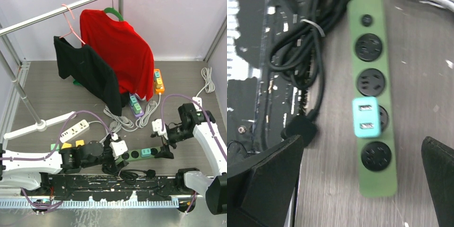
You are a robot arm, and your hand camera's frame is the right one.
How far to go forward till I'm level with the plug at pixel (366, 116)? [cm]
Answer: 4.6
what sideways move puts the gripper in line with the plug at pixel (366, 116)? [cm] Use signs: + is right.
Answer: 0.5
